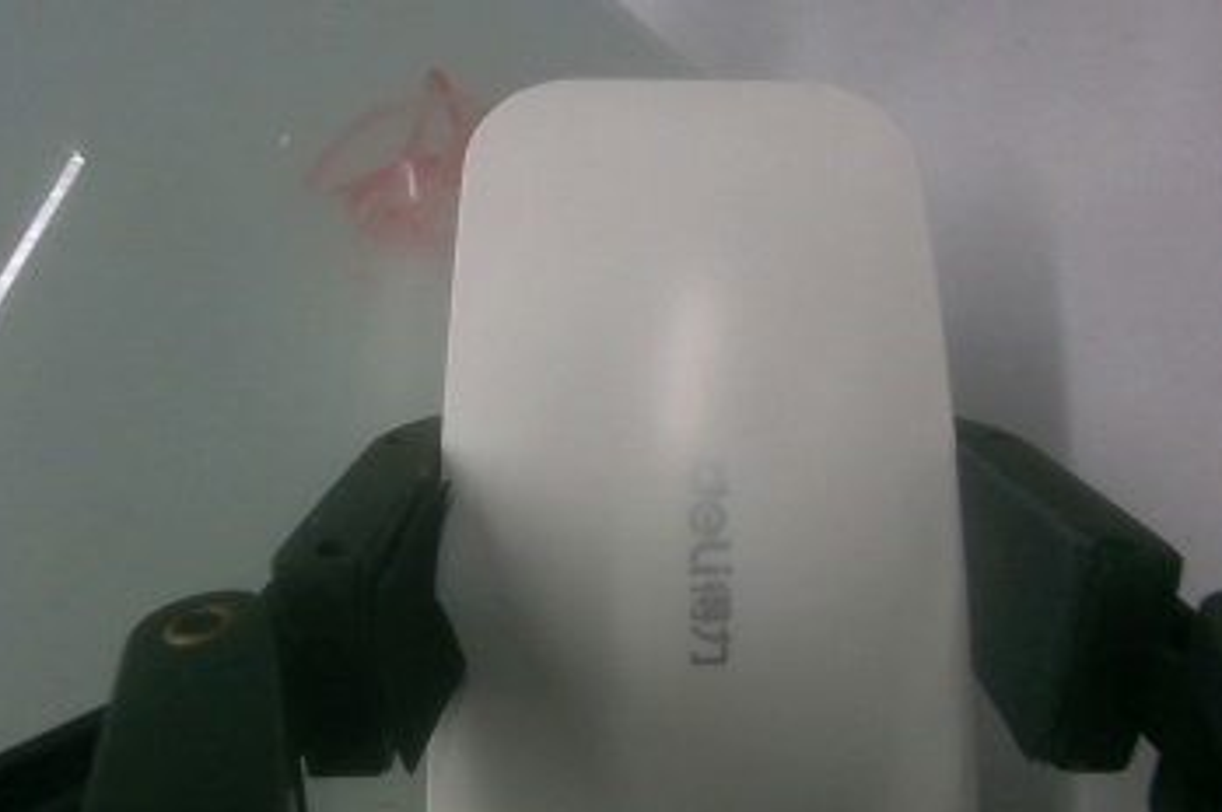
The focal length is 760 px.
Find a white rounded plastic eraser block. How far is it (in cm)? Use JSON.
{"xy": [705, 593], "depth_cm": 7.2}
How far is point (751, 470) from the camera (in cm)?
7.6
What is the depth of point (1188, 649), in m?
0.060
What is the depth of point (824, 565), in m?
0.073
